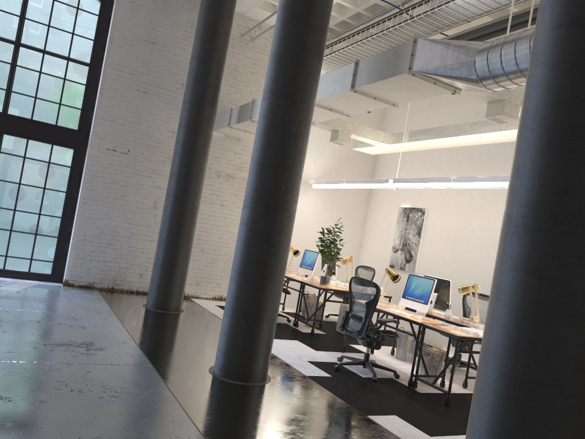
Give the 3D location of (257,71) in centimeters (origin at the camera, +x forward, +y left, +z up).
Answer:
(938, 64, 288)

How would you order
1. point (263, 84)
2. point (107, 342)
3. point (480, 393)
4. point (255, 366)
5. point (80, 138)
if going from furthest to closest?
1. point (263, 84)
2. point (80, 138)
3. point (107, 342)
4. point (255, 366)
5. point (480, 393)

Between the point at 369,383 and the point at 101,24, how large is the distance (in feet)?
23.0

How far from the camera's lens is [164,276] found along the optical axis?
743 centimetres

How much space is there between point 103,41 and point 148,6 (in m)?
0.94

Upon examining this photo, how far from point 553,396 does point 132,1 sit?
8464 millimetres

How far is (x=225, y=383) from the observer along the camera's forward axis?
461cm

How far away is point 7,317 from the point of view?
18.2ft

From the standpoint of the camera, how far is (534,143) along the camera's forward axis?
2.17 metres

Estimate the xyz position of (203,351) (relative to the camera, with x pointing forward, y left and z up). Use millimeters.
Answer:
(5587, 986, -1366)

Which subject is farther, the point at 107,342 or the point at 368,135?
the point at 368,135

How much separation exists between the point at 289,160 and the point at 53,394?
273 cm

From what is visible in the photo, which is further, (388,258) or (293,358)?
(388,258)

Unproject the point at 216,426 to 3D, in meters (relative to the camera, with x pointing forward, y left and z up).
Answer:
(3.59, 0.54, -1.41)

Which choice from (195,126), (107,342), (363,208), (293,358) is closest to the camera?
(107,342)

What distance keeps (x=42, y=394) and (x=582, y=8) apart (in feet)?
13.0

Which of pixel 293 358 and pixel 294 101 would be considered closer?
pixel 294 101

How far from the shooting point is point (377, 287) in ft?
18.5

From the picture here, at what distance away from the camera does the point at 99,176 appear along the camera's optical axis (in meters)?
8.22

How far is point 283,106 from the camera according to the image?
15.6 feet

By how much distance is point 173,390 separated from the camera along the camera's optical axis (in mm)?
4186

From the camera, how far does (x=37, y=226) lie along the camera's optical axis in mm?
8129

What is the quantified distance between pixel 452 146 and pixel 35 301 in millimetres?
6089
